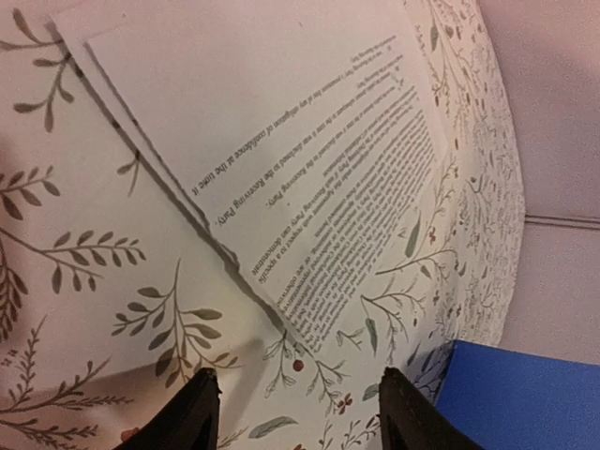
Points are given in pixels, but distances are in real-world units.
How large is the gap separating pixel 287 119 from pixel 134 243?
73 millimetres

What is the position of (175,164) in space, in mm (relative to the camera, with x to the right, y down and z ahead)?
(-37, -17, 92)

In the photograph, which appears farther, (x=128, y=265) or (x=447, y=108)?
(x=447, y=108)

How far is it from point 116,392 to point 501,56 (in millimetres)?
633

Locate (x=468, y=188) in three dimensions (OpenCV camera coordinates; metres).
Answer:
(0.177, -0.033, 0.299)

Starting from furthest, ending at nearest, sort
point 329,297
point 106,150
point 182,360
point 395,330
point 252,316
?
point 395,330 → point 329,297 → point 252,316 → point 182,360 → point 106,150

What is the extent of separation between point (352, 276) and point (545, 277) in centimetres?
89.8

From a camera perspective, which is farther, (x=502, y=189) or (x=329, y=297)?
(x=502, y=189)

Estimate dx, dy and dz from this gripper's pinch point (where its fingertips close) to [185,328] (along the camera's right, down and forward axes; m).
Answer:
(-0.038, -0.017, 0.006)

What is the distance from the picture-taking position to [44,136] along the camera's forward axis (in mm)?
63

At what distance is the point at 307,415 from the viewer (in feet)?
0.486

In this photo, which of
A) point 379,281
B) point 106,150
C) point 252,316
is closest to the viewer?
point 106,150

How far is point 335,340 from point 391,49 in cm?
17.4

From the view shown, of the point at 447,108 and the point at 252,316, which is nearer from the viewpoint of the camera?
the point at 252,316

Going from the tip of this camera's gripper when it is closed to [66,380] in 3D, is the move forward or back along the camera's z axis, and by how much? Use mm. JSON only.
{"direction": "back", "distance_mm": 23}

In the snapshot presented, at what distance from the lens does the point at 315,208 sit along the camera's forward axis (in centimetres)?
13.7

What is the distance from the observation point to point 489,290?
1.482 feet

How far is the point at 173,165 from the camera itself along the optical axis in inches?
3.60

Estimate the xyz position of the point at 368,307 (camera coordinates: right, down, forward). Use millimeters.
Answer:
(41, 50, 176)

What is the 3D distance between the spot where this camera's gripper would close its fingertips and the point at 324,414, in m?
0.090

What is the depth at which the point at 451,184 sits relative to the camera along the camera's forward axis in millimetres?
259

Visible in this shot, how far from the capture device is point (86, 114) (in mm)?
71

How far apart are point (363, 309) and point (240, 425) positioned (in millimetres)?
91

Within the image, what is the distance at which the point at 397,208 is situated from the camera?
18.7 cm

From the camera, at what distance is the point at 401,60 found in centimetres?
18.3

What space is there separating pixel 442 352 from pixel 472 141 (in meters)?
0.230

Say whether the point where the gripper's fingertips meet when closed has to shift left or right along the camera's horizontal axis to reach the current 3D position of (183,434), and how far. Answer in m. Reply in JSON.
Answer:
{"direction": "left", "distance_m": 0.028}
